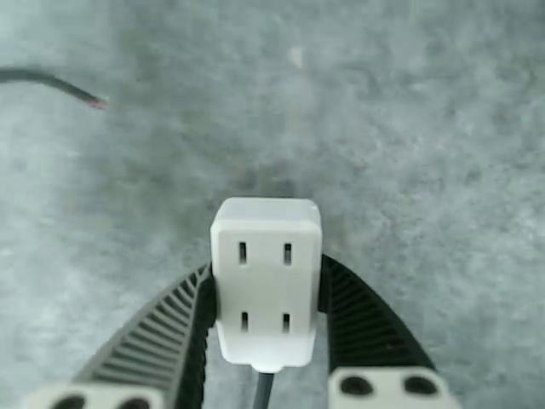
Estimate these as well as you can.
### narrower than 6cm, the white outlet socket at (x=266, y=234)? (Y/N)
Y

